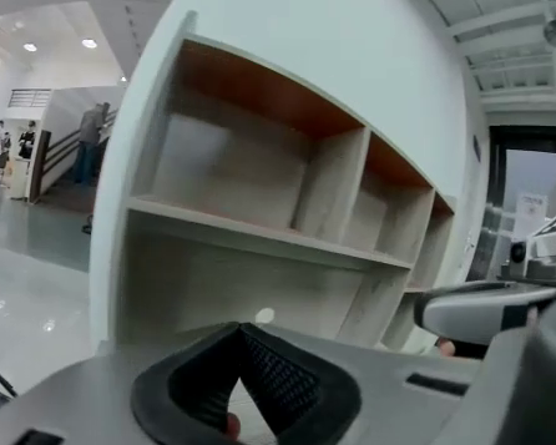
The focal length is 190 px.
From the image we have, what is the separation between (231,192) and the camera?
345 mm

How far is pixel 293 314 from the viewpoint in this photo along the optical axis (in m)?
0.474

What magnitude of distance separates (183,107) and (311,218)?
31.4cm

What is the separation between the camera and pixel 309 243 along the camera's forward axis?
0.911 ft

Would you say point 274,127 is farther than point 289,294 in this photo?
No

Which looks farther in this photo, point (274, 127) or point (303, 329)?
point (303, 329)

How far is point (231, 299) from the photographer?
1.261ft

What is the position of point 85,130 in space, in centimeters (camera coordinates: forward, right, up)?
(224.9, -355.0, 189.3)

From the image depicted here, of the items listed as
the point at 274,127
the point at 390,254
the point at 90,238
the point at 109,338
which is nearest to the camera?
the point at 109,338

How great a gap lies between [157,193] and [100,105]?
171.72 inches

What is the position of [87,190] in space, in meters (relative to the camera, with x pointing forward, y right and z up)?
(2.466, -3.576, 0.703)

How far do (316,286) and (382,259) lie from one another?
0.184 meters

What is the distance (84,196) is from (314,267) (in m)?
4.084

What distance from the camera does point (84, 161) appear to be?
2.367m

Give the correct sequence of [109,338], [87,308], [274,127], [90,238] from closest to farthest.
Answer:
[109,338]
[274,127]
[87,308]
[90,238]

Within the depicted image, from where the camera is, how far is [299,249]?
415mm

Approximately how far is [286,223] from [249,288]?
0.541ft

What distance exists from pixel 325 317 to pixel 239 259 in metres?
0.345

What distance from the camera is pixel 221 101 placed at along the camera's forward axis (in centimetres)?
30.6

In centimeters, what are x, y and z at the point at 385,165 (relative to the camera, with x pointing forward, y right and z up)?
(43.2, 26.2, 13.7)

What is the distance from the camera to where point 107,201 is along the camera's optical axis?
240 mm

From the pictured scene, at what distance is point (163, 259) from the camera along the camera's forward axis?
303mm
